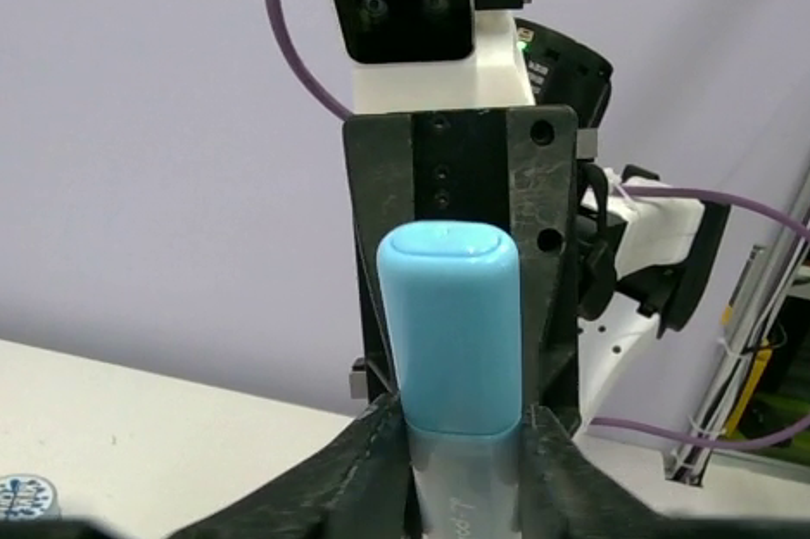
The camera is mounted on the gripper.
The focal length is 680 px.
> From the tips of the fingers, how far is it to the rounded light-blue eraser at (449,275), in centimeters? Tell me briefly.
About 4.7 cm.
